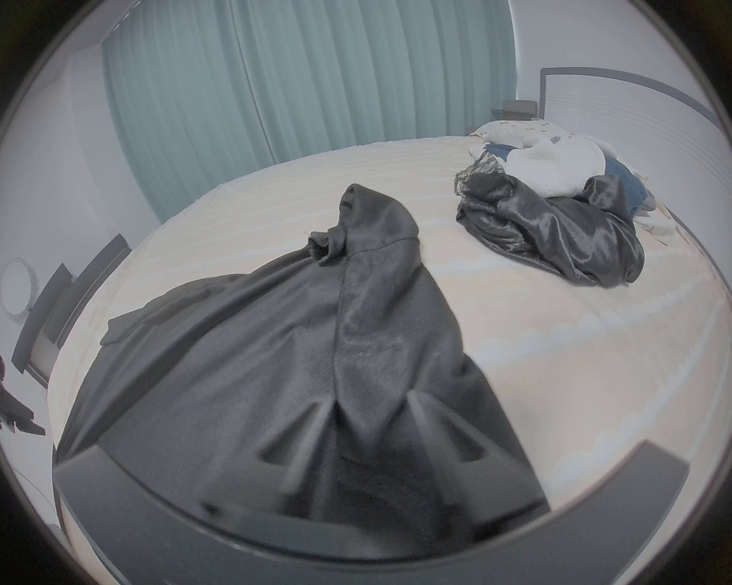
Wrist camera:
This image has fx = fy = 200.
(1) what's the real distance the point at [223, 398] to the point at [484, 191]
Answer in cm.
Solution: 27.0 cm
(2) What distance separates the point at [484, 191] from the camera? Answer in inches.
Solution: 6.3 in
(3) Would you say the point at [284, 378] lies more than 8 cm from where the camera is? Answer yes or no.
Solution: yes
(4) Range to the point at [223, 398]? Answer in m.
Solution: 0.101 m
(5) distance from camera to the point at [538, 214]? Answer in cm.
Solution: 12.6 cm
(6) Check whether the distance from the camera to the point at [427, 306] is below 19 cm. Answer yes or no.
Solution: yes
